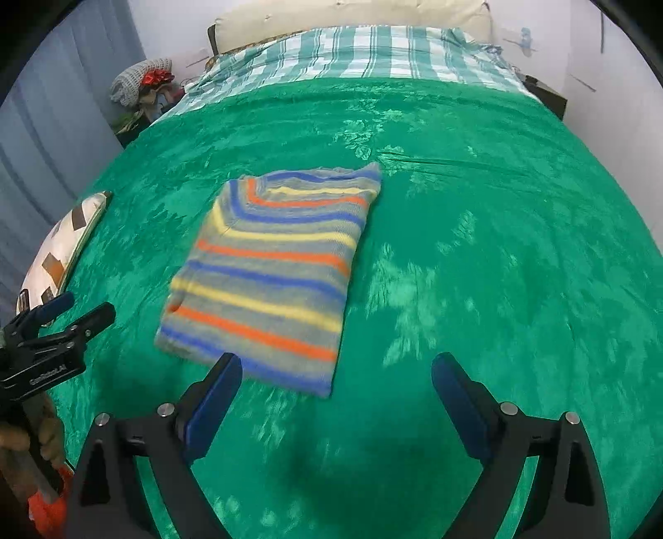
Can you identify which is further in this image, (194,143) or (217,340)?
(194,143)

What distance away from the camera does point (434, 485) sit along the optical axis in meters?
0.134

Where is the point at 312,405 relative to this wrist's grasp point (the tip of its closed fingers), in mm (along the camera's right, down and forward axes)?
(-18, 56, 55)

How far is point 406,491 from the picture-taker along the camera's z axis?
0.136 m

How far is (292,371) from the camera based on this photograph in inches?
7.39

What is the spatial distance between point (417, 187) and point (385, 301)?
0.173 meters

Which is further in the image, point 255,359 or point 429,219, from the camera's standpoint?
point 429,219

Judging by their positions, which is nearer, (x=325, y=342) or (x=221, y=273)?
(x=325, y=342)

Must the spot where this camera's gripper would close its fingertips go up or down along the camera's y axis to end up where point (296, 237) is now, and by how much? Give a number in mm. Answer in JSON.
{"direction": "up", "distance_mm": 88}

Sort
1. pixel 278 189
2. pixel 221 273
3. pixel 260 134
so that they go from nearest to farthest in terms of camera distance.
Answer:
1. pixel 221 273
2. pixel 278 189
3. pixel 260 134

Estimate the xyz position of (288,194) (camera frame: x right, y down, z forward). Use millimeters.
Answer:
(-57, -117, 305)

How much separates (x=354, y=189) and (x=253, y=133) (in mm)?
353

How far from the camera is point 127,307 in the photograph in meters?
0.270

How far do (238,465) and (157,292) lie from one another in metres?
0.232

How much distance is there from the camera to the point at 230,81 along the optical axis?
37.68 inches

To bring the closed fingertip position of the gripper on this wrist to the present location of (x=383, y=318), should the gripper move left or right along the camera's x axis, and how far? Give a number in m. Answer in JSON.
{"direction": "right", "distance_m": 0.042}

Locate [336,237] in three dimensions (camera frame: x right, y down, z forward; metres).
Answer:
(0.003, -0.049, 0.252)

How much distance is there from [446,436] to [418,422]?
26 millimetres

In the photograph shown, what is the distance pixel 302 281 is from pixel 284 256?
38mm

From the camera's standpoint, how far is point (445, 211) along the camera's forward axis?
27.4cm

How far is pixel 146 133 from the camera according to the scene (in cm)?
80.9

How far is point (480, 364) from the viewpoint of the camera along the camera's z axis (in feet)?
0.591

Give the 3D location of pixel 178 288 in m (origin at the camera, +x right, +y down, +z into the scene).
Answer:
(-0.174, 0.002, 0.249)

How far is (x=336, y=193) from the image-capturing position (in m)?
0.291

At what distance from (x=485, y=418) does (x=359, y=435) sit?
0.406ft

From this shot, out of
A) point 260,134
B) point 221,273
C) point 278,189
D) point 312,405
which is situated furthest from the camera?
point 260,134

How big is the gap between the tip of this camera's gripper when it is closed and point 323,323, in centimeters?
8.1
